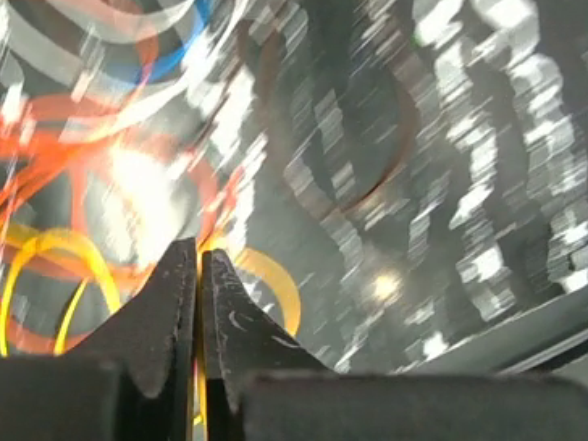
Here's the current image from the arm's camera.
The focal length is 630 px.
The estimated depth of the spot at pixel column 268, row 91 from the camera is 0.303 m.
The estimated depth of the spot at pixel column 310, row 2 from the camera is 0.305 m.
The estimated depth of the spot at pixel column 194, row 5 from the camera is 0.281 m.
